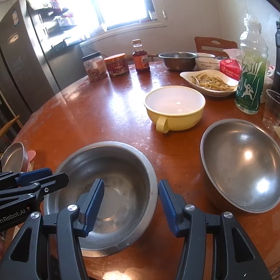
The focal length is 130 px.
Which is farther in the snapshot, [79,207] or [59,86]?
[59,86]

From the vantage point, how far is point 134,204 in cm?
15.2

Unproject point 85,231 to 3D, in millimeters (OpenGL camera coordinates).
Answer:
(-31, -54, -59)

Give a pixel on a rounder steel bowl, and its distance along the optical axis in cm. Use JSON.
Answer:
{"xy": [245, 168], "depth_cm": 12.8}

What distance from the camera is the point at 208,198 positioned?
0.139m

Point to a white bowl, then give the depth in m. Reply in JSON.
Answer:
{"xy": [207, 62], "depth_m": 0.356}

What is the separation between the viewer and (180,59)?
0.413 m

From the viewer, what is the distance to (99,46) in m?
1.132

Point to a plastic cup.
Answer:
(275, 110)

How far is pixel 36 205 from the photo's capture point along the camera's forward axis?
0.239 feet

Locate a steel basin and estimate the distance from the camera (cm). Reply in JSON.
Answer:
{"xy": [177, 60], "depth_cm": 42.2}

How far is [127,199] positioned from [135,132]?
131 mm

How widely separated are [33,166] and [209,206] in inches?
14.11

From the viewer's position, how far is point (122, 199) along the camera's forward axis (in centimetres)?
16.0

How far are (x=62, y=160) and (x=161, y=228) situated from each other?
222 millimetres

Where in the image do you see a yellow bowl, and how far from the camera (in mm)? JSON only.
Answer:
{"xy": [175, 108], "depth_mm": 260}

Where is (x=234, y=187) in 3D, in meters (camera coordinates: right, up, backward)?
(0.121, -0.057, -0.129)

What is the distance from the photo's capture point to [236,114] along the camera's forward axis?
0.781ft

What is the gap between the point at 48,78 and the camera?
76.5 centimetres

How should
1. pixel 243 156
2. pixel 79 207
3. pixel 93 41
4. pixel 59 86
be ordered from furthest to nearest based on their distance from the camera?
pixel 93 41 > pixel 59 86 > pixel 243 156 > pixel 79 207

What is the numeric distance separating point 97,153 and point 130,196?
75 mm

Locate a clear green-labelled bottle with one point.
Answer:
[250,71]

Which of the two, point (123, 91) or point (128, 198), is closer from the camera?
point (128, 198)
